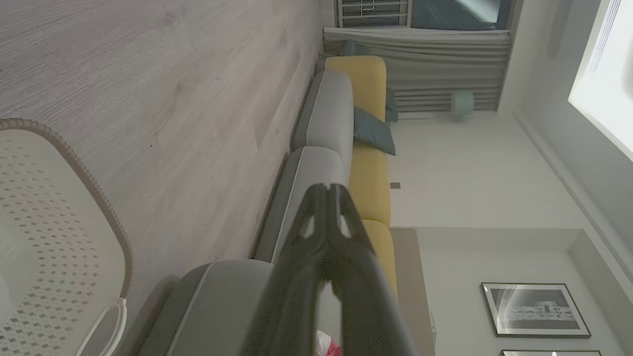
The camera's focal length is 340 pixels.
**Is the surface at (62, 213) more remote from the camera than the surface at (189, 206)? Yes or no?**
no

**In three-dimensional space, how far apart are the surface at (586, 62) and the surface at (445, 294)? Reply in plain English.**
About 2.81 m.

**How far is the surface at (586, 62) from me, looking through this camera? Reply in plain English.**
I'd say 3.19 m.

